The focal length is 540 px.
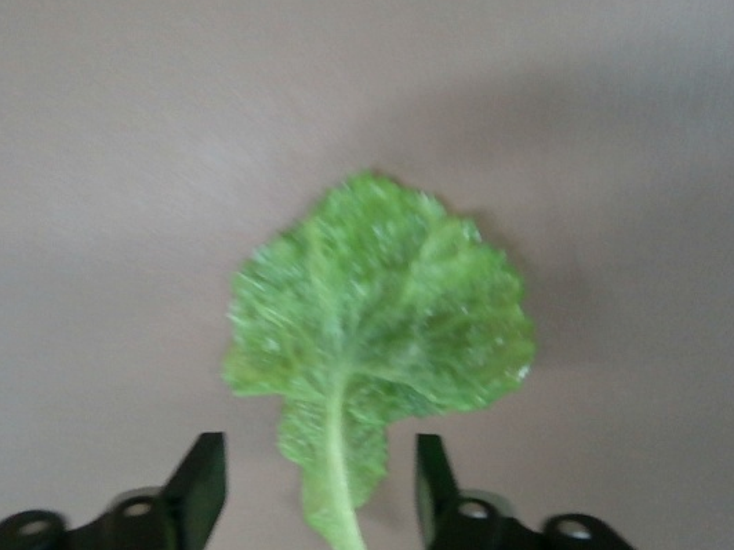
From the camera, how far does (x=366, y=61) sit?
21.2cm

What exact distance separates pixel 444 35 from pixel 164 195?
0.134 metres

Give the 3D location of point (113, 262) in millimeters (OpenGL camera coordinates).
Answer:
(-115, 6, -240)

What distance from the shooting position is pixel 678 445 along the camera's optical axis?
0.790 ft

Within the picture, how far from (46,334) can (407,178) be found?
0.186 metres

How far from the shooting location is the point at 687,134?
8.26 inches

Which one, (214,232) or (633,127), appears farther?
(214,232)

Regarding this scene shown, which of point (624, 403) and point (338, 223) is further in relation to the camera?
point (624, 403)

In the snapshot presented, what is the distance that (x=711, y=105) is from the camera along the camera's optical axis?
20.7 cm

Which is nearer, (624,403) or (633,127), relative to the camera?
(633,127)

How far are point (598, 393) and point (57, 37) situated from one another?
277 millimetres

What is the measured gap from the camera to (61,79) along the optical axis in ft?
0.727

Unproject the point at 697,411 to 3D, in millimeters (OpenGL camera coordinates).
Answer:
(145, -60, -236)

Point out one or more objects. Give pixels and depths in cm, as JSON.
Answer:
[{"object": "leaf", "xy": [375, 326], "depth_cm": 22.0}]

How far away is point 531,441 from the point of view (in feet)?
0.806

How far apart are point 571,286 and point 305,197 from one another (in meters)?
0.119

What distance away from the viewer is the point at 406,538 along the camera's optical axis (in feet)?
0.864

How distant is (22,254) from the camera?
24.2 cm
